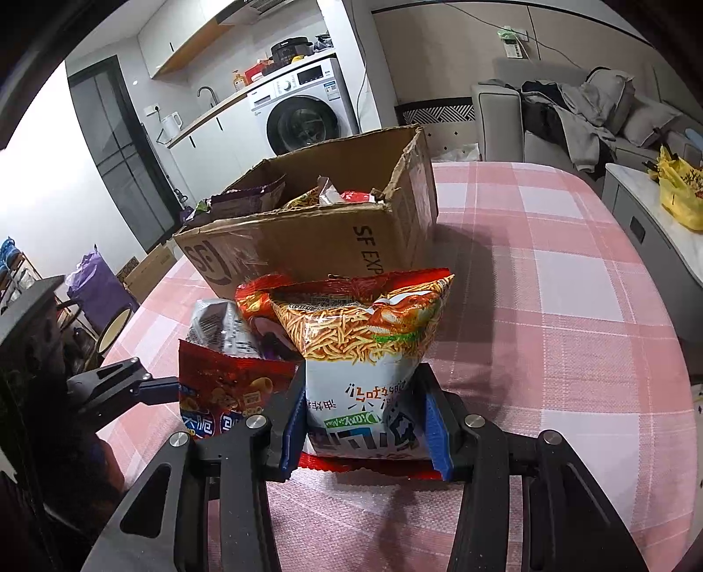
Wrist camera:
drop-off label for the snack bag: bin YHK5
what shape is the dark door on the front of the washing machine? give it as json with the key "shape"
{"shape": "round"}

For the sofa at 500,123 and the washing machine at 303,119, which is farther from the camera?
The washing machine

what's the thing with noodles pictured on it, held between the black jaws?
a bag of noodle snacks

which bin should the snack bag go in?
the snack bag should go in bin YHK5.

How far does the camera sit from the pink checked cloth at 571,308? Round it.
19 cm

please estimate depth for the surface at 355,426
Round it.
9 cm

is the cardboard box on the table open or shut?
the cardboard box is open at the top.

